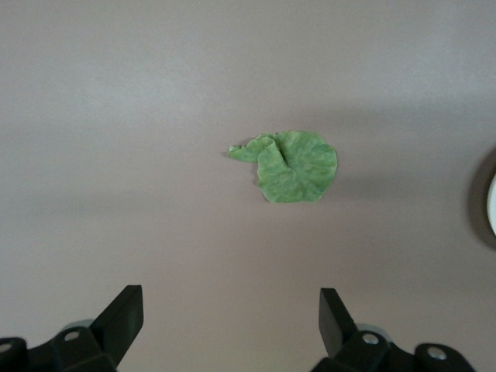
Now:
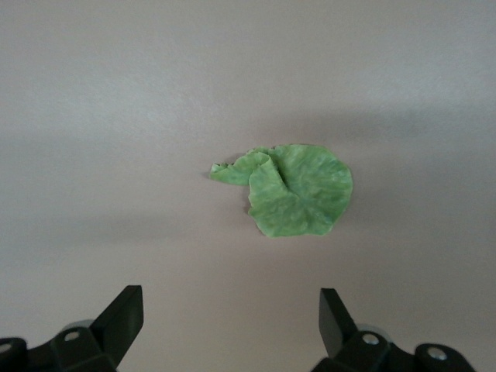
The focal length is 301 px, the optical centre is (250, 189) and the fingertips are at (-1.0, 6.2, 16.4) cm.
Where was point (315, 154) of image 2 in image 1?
[308, 139]
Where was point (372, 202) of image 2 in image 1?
[352, 177]
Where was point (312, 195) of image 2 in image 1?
[306, 171]
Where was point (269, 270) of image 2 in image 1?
[272, 229]
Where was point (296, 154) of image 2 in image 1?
[294, 138]
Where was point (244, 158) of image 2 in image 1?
[254, 141]
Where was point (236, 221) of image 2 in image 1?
[247, 190]
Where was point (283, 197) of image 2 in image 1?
[284, 172]
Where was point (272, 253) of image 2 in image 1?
[274, 216]
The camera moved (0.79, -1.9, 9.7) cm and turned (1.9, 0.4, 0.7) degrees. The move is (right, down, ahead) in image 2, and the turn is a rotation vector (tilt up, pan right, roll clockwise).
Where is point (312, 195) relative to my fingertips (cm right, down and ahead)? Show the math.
Same point in image 1: (306, 171)
Lens distortion: small
Corrected for the turn = (306, 171) rotated by (-1.9, -0.4, -0.7) degrees = (304, 180)
Disparity in y = 180 - 195 = -15 px
Pixels from centre = 180 - 189 = -9 px
Depth = (focal length * move down - pixels from centre * move ahead) / disparity = (301 * (-1.9) - (-9) * 9.7) / (-15) = (-571.9 - (-87.3)) / (-15) = -484.6 / (-15) = 32.3 cm
Right of the camera = (x - centre x) * depth / focal length = (312 - 250) * 32.3 / 301 = 6.7 cm
Down from the camera = (y - centre y) * depth / focal length = (195 - 189) * 32.3 / 301 = 0.6 cm
Offset = (right, down, depth) - fingertips = (6.7, 0.6, 32.3) - (-1.0, 6.2, 16.4) = (7.7, -5.6, 15.9) cm
Would closing now pinch that exact spot? no
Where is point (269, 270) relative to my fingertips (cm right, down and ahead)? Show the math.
Same point in image 1: (272, 229)
Lens distortion: small
Corrected for the turn = (272, 229) rotated by (-1.9, -0.4, -0.7) degrees = (271, 239)
Disparity in y = 239 - 270 = -31 px
Pixels from centre = 239 - 189 = 50 px
Depth = (focal length * move down - pixels from centre * move ahead) / disparity = (301 * (-1.9) - 50 * 9.7) / (-31) = (-571.9 - 485) / (-31) = -1056.9 / (-31) = 34.1 cm
Right of the camera = (x - centre x) * depth / focal length = (269 - 250) * 34.1 / 301 = 2.2 cm
Down from the camera = (y - centre y) * depth / focal length = (270 - 189) * 34.1 / 301 = 9.2 cm
Offset = (right, down, depth) - fingertips = (2.2, 9.2, 34.1) - (-1.0, 6.2, 16.4) = (3.2, 3.0, 17.7) cm
Would closing now pinch that exact spot? no
